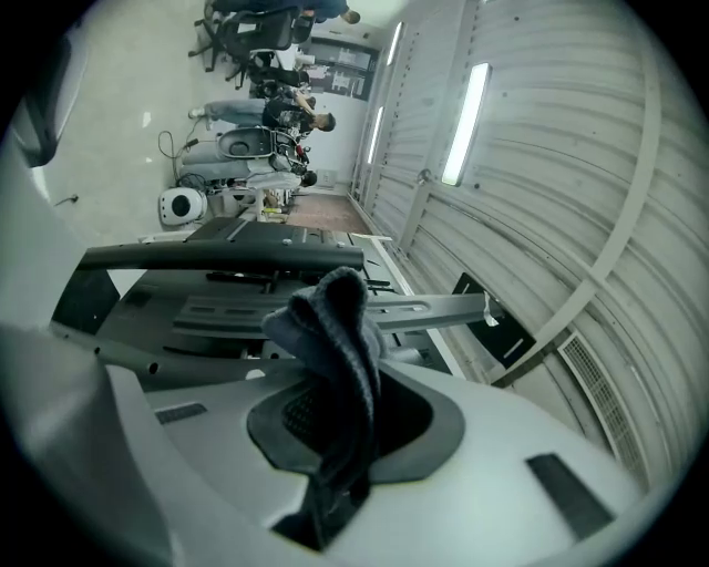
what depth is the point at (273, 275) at 0.258 metres
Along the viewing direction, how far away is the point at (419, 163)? 2.129 metres
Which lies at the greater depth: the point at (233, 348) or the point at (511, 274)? The point at (511, 274)
